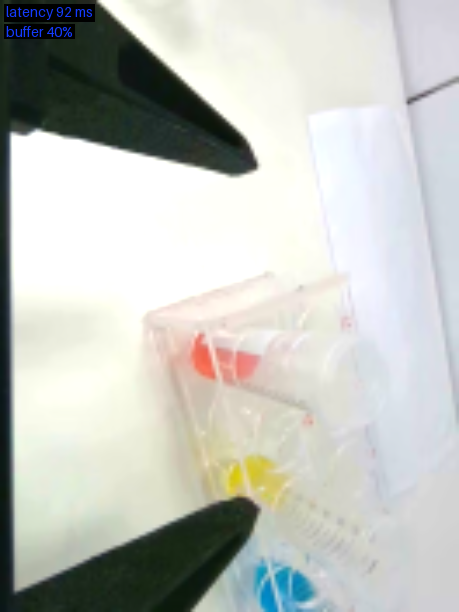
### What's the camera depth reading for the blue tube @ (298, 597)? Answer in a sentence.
It's roughly 209 millimetres from the lens.

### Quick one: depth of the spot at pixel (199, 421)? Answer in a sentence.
I'd estimate 243 millimetres.

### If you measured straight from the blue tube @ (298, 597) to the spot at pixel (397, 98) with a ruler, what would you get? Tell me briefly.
Around 353 millimetres.

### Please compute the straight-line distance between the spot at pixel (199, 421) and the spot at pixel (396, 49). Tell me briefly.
323 millimetres or so.

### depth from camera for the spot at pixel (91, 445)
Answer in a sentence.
Its depth is about 215 millimetres.

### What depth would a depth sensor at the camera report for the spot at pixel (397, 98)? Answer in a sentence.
Its depth is about 328 millimetres.

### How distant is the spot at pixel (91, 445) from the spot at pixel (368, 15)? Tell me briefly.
Around 356 millimetres.

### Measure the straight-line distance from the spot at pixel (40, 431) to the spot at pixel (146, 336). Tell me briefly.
Around 71 millimetres.

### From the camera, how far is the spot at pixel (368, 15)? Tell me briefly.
Roughly 308 millimetres.

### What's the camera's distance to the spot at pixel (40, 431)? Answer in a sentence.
It's about 203 millimetres away.

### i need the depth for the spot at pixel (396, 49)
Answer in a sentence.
I'd estimate 325 millimetres.

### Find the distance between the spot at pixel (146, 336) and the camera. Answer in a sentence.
The spot at pixel (146, 336) sits about 229 millimetres away.

